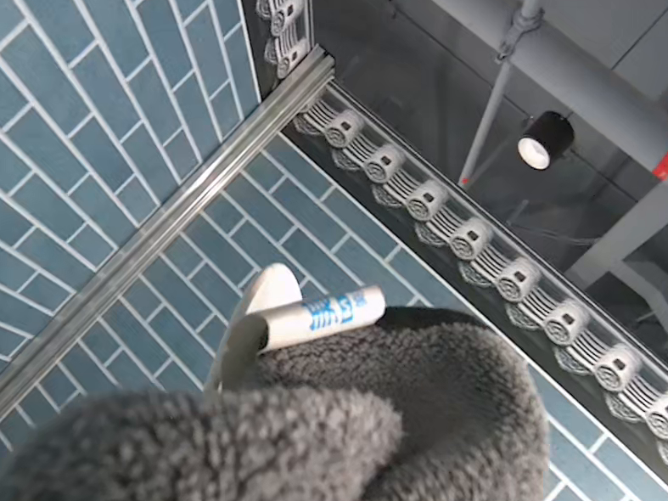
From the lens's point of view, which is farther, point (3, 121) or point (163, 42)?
point (163, 42)

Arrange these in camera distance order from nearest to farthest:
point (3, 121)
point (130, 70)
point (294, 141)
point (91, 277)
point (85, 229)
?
point (3, 121) < point (130, 70) < point (85, 229) < point (91, 277) < point (294, 141)

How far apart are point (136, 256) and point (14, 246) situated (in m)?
0.192

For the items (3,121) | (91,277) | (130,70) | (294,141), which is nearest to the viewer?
(3,121)

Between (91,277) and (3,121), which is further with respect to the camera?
(91,277)

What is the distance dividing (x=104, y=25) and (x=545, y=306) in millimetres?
601

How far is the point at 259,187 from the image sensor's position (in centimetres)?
85.8

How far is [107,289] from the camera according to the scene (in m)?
0.791

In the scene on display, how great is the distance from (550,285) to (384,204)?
0.802ft

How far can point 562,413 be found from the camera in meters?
0.727

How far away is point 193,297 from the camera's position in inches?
31.66

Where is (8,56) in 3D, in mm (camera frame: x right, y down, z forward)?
(-280, -152, 492)

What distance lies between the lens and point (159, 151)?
2.455ft

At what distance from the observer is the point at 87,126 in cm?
61.7

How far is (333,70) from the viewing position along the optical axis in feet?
2.924

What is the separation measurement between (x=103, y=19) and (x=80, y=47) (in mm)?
33

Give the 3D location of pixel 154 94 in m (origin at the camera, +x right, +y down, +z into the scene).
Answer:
(-0.211, -0.164, 0.674)

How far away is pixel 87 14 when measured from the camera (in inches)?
21.10

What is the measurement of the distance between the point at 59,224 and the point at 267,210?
28.9 cm

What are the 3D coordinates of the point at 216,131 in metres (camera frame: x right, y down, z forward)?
(-0.171, -0.152, 0.826)

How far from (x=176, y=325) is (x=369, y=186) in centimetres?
33.4

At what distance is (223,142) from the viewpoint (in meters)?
0.855

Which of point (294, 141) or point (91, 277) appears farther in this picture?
point (294, 141)
